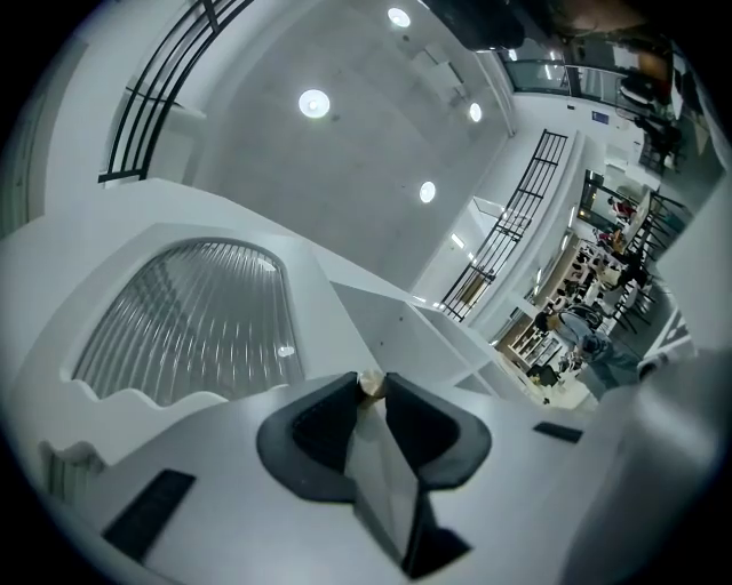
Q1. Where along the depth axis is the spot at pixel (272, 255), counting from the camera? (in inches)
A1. 7.9 in

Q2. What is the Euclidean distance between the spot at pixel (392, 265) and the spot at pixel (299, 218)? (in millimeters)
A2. 3137 mm

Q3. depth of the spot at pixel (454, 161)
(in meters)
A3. 3.948 m

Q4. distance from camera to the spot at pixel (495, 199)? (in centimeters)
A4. 392.9 cm

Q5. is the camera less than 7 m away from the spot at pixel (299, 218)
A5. Yes

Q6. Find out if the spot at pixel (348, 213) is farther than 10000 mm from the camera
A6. No

